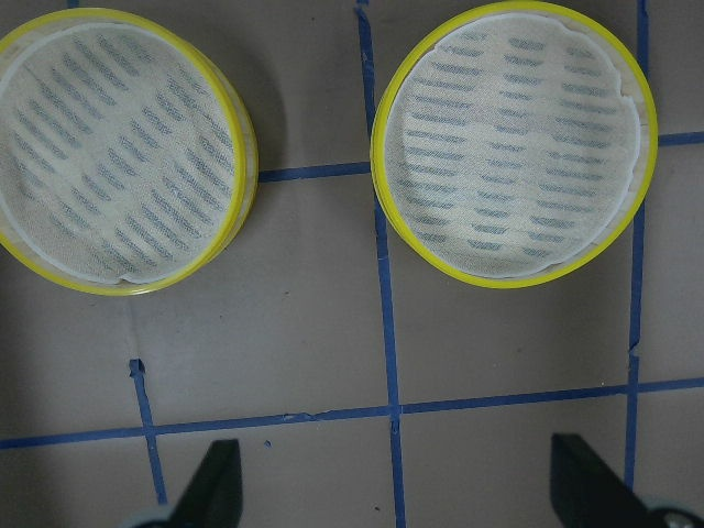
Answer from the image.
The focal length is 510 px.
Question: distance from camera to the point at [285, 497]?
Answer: 527mm from the camera.

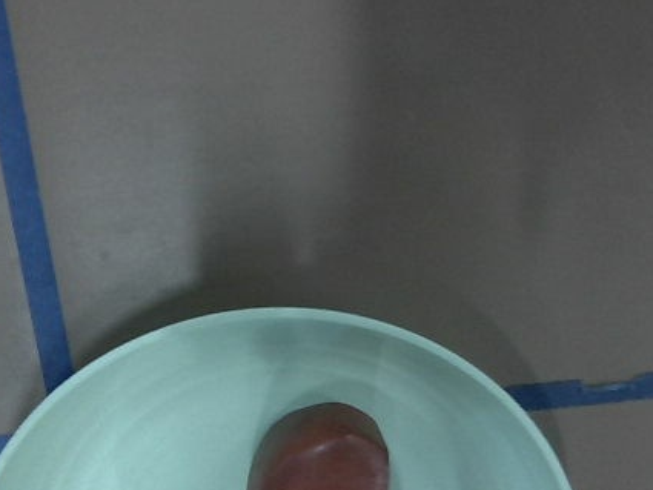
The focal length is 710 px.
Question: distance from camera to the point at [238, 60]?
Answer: 221mm from the camera.

